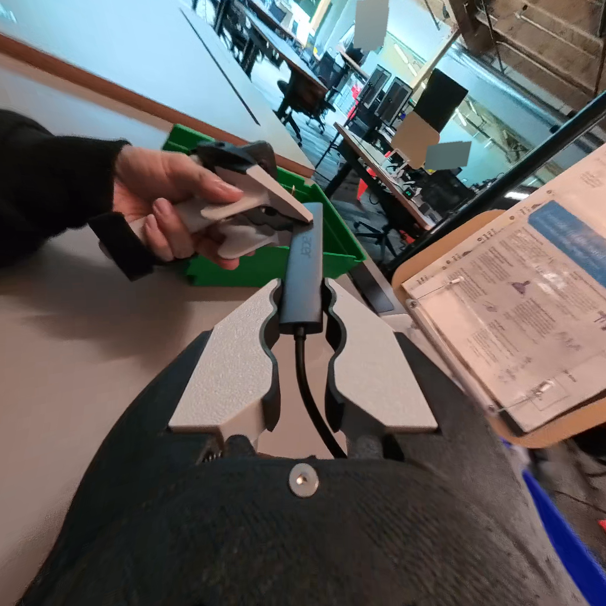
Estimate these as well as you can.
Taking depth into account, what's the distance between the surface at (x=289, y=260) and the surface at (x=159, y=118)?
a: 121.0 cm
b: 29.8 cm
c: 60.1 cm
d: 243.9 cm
c

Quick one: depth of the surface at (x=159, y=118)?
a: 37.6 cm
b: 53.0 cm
b

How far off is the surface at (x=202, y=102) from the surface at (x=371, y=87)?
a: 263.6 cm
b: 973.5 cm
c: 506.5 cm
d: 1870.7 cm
a

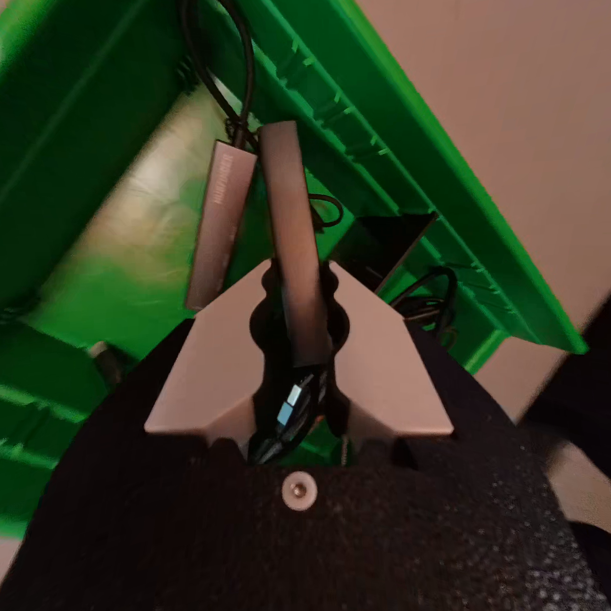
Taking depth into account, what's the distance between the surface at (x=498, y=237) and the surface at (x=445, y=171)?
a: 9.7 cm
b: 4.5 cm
b

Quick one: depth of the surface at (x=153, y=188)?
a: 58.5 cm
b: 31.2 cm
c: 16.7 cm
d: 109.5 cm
c

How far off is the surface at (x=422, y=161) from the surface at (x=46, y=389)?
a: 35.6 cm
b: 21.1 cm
b

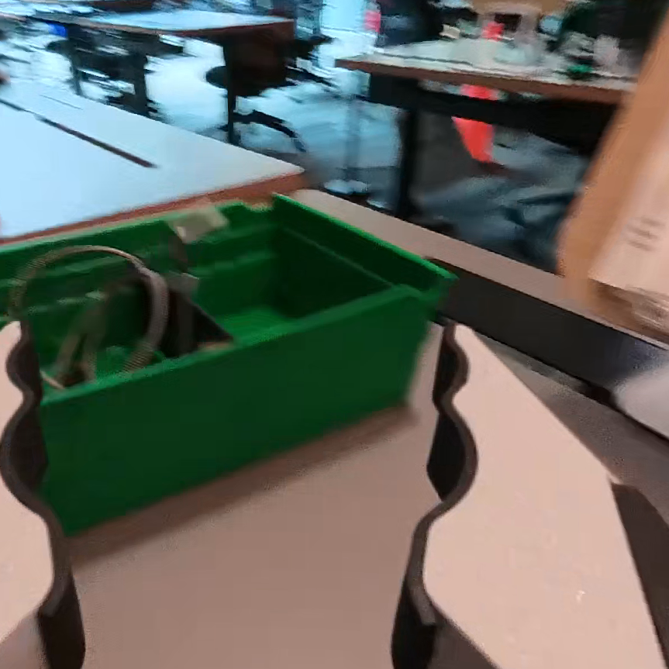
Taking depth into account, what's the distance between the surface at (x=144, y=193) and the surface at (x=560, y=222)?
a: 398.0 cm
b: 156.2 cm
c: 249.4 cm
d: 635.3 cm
c

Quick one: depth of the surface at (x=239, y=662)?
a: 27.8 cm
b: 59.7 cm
a

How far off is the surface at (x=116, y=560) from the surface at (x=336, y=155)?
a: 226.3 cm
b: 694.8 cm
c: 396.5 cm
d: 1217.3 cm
c

